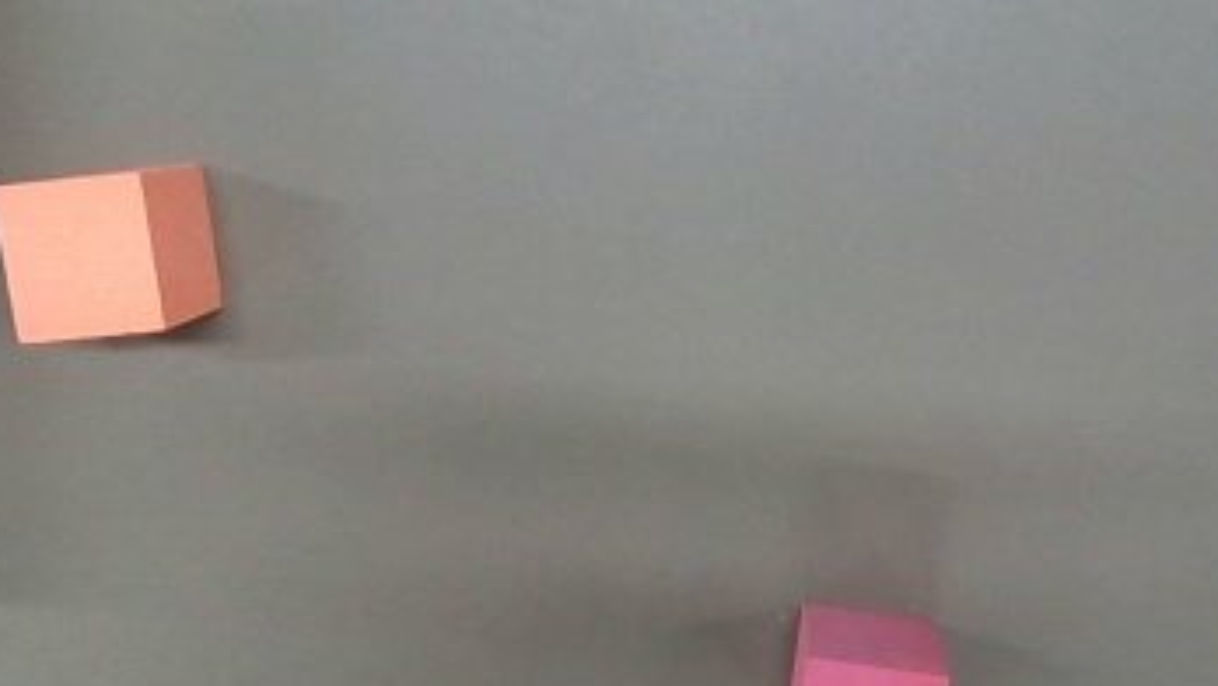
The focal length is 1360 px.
How wide is the orange cube at pixel (x=113, y=250), for grasping purposes? Tell me briefly. Roughly 78 millimetres.
